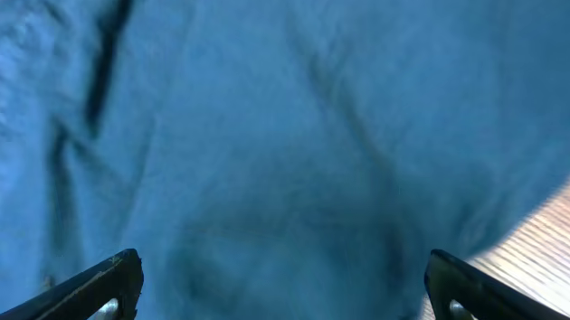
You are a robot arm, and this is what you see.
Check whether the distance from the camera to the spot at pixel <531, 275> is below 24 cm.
Yes
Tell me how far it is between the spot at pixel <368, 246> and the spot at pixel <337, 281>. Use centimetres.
2.2 cm
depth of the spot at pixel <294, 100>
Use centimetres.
14.5 cm
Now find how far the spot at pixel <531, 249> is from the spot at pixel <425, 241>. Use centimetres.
5.6 cm
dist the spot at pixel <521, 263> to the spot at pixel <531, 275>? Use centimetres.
0.7 cm
